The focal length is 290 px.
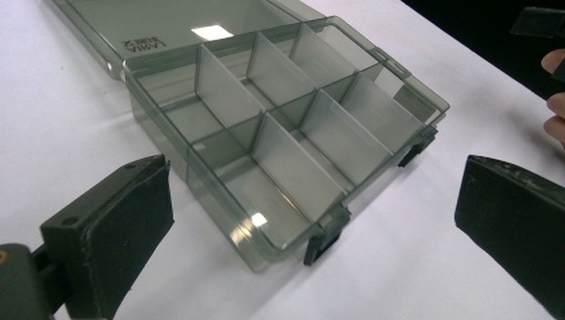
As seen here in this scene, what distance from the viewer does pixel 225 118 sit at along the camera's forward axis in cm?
19.4

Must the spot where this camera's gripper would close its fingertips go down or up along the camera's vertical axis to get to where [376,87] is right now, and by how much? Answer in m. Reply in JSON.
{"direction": "up", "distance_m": 0.056}

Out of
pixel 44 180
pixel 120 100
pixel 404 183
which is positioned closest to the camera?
pixel 44 180

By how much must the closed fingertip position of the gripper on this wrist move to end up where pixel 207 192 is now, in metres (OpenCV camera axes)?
(-0.049, 0.015, 0.039)

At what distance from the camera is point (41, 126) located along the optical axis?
16.4cm

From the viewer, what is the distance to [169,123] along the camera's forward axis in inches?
5.41

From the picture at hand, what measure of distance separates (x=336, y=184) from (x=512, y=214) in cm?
8.0

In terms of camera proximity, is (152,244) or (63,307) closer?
(152,244)

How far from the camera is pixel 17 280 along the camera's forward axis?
47mm

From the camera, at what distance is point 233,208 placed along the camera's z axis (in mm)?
125

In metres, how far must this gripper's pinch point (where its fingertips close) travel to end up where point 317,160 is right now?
0.100

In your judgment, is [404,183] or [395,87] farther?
[395,87]

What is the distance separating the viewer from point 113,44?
21.8 centimetres

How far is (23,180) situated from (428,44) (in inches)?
17.61

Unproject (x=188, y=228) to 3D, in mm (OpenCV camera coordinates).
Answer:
(-51, 37, 155)

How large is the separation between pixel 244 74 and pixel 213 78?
0.061 meters

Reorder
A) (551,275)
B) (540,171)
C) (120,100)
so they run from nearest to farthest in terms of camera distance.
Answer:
(551,275) < (120,100) < (540,171)

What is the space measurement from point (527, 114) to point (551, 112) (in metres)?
0.055

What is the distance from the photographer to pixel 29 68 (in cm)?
18.4

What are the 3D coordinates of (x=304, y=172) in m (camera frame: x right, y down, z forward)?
(0.012, 0.007, 0.159)

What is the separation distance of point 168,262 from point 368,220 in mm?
125

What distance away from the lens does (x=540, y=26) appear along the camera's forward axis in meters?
0.286

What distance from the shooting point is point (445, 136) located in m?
0.279

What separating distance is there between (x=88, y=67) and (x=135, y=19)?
0.233 feet

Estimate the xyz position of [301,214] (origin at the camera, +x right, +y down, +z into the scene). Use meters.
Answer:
(0.012, 0.033, 0.179)

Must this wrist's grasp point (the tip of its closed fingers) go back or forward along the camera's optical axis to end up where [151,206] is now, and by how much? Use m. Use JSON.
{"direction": "back", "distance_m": 0.034}

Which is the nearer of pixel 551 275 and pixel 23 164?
pixel 551 275
